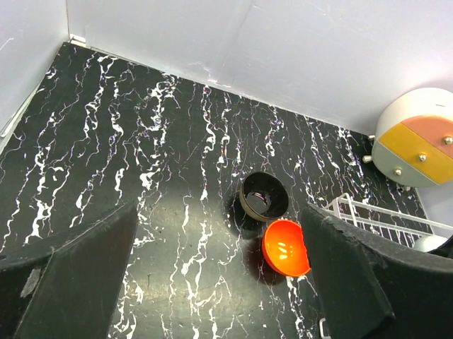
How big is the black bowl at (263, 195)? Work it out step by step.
Physical size ≈ 10.8 cm
Opposite edges: (250, 174), (275, 219)
Apparent size = √((275 − 250)² + (219 − 174)²) = 51 px
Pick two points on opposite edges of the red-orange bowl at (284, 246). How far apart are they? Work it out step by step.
Physical size ≈ 10.7 cm
Opposite edges: (277, 220), (290, 275)
Apparent size = √((290 − 277)² + (275 − 220)²) = 57 px
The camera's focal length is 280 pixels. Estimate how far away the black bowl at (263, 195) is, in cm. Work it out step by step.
Depth = focal length × physical size / apparent size = 280 × 10.8 / 51 = 59.3 cm
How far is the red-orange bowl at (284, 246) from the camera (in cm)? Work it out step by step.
Depth = focal length × physical size / apparent size = 280 × 10.7 / 57 = 52.6 cm
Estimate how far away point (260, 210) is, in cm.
61.2
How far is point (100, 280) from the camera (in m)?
0.106
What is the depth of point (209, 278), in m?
0.508
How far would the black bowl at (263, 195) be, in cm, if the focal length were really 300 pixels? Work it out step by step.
Depth = focal length × physical size / apparent size = 300 × 10.8 / 51 = 63.5 cm
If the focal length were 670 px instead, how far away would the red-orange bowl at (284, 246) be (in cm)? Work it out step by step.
Depth = focal length × physical size / apparent size = 670 × 10.7 / 57 = 125.8 cm
